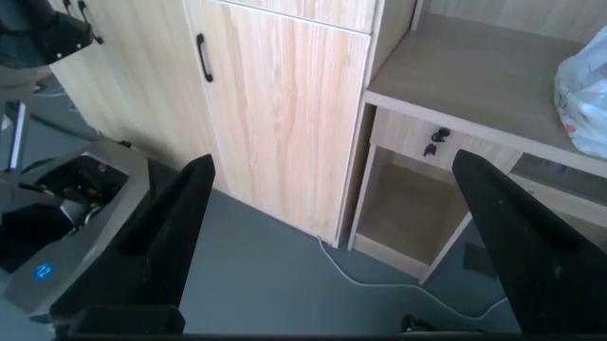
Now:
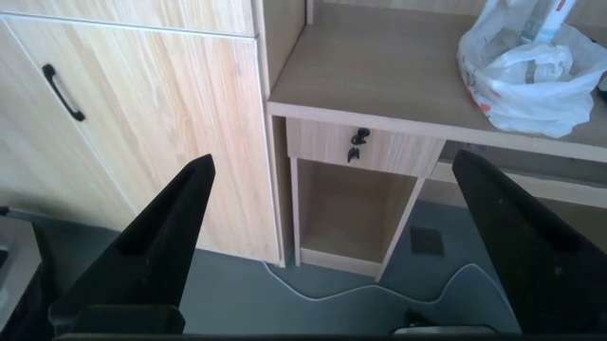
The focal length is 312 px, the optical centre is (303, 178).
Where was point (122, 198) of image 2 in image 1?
[218, 152]
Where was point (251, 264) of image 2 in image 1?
[307, 238]
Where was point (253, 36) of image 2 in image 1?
[369, 33]
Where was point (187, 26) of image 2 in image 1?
[317, 17]
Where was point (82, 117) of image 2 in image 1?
[211, 79]
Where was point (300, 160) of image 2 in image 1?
[378, 148]
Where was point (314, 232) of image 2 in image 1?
[371, 221]
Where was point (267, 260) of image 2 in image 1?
[324, 237]
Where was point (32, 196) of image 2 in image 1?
[149, 138]
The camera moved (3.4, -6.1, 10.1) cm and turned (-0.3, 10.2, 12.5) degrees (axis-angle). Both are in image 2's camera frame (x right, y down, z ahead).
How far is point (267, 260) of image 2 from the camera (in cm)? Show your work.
In image 1: (324, 237)
Lens distortion: small
Corrected for the turn = (324, 237) rotated by (0.3, -10.2, -12.5) degrees = (281, 235)
Shift in y = 235 - 260 = -25 px
Pixels from centre = 235 - 178 = 57 px
Depth = (focal length * move down - pixels from centre * move ahead) / shift = (312 * (-6.1) - 57 * 10.1) / (-25) = (-1903.2 - 575.7) / (-25) = -2478.9 / (-25) = 99.2 cm
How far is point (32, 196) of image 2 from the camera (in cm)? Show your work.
In image 1: (149, 138)
Lens distortion: small
Corrected for the turn = (149, 138) rotated by (0.3, -10.2, -12.5) degrees = (67, 176)
Shift in x = 67 - 32 = 35 px
Pixels from centre = 67 - 303 = -236 px
Depth = (focal length * move right - pixels from centre * move ahead) / shift = (312 * 3.4 - (-236) * 10.1) / 35 = (1060.8 - (-2383.6)) / 35 = 3444.4 / 35 = 98.4 cm
